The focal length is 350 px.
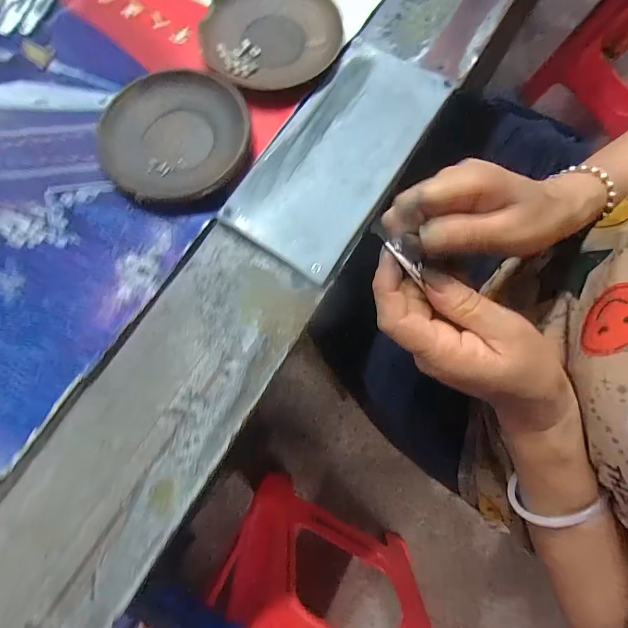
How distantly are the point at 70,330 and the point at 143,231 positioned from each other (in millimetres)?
86

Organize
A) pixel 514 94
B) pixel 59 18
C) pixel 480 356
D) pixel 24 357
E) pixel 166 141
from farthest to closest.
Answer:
pixel 514 94
pixel 59 18
pixel 166 141
pixel 24 357
pixel 480 356

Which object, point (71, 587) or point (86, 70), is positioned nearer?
point (71, 587)

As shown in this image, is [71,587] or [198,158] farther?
[198,158]

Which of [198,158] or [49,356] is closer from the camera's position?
[49,356]

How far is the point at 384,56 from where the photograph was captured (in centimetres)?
29.4

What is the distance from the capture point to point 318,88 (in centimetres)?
28.1

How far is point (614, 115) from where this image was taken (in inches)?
39.98

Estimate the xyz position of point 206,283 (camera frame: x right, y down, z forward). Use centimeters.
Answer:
(-7.9, -2.3, 25.9)

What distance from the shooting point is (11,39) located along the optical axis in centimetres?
30.6

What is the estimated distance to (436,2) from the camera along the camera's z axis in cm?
31.2

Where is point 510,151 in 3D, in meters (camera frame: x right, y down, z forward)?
(0.586, -0.484, 1.057)

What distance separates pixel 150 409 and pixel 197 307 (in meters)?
0.075

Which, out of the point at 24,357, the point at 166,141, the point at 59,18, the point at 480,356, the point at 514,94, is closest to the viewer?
the point at 480,356

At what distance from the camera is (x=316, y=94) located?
11.02 inches

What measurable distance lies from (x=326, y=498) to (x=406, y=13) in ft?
2.876

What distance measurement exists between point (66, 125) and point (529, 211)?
347 mm

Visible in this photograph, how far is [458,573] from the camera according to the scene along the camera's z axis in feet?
2.700

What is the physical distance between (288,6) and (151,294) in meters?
0.272

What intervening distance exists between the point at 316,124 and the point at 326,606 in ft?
2.982

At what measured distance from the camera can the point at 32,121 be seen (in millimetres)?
288

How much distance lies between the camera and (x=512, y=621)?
800 mm

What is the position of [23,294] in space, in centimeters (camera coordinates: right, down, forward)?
(-20.9, -1.4, 25.4)
